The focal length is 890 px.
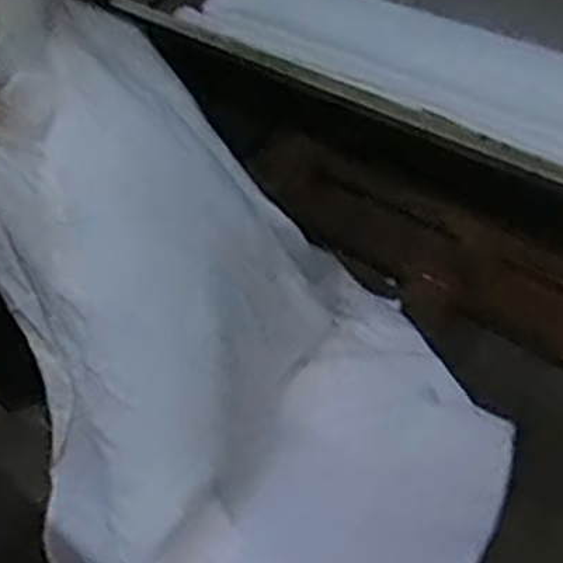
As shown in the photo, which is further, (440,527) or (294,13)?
(294,13)

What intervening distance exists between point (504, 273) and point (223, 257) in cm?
70.0

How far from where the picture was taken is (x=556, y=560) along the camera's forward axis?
5.087 ft

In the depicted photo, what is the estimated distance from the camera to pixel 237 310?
63.76 inches

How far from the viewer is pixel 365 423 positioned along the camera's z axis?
163.1 centimetres

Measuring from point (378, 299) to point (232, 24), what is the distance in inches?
27.72

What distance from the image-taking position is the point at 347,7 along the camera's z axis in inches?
71.81

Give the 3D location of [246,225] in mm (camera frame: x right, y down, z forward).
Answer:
(-63, -103, 1631)

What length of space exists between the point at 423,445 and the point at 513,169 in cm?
53.2

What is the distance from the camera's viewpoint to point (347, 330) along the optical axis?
180.0cm

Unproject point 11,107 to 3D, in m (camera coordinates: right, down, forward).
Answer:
(-0.443, -0.289, 1.496)

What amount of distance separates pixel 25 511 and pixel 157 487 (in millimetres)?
446

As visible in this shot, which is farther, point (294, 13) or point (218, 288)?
point (294, 13)

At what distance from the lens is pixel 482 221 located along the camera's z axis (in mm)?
1955

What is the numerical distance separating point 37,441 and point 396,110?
99.1 cm

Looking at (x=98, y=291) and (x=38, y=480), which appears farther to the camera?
(x=38, y=480)

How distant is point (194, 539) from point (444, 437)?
0.47 m

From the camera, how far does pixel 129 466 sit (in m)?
1.54

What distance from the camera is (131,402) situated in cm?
154.2

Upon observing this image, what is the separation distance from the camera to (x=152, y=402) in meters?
1.55

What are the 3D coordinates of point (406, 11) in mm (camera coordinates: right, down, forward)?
(247, -535, 1722)
